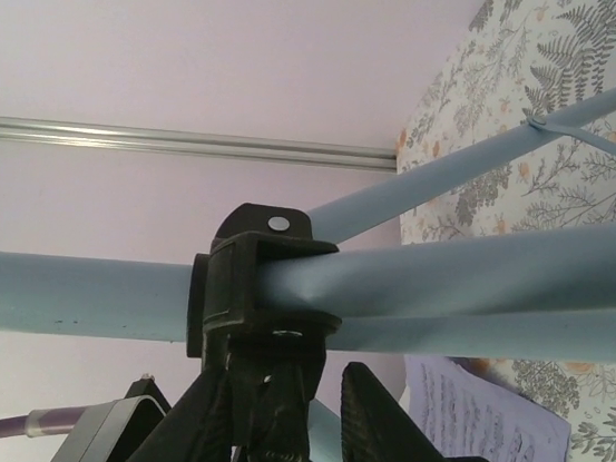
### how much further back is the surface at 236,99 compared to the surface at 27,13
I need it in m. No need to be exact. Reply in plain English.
The depth of the surface at 236,99 exceeds that of the surface at 27,13 by 0.16m.

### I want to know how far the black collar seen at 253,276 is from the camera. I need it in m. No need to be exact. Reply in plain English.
From the viewpoint of this photo, the black collar seen at 253,276 is 0.09m away.

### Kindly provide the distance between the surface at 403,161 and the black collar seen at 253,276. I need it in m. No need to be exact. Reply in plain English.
Straight-line distance, the surface at 403,161 to the black collar seen at 253,276: 0.71m.

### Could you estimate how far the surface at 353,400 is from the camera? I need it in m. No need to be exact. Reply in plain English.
Along the camera's viewing axis, the surface at 353,400 is 0.08m out.

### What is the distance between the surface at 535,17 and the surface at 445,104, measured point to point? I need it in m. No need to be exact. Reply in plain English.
From the surface at 535,17 to the surface at 445,104 it is 0.19m.

